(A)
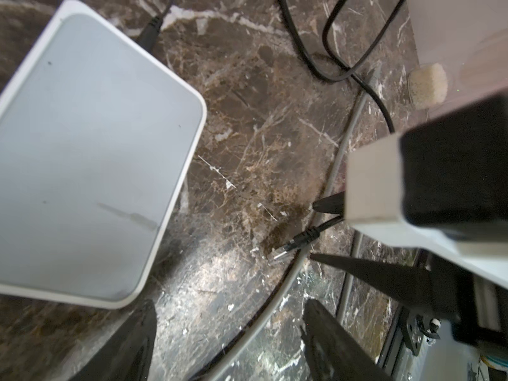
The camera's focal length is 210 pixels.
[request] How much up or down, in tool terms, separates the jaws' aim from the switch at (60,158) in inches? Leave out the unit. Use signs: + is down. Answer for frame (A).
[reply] -2.4
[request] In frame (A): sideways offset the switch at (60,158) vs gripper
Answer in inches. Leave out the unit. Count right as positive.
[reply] -2.5
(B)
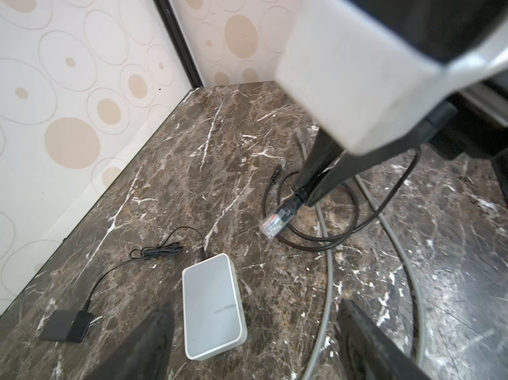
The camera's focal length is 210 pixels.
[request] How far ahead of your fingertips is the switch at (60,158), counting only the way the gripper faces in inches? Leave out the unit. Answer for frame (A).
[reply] 0.6
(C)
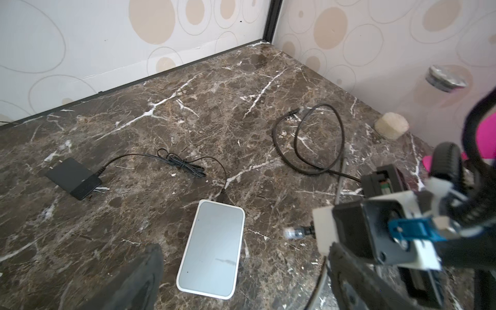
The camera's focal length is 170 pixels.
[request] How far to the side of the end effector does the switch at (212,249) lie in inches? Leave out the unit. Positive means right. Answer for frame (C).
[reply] -1.6
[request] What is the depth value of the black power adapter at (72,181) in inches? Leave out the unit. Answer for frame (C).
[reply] 9.4
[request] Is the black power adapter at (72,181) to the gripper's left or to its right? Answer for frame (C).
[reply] left
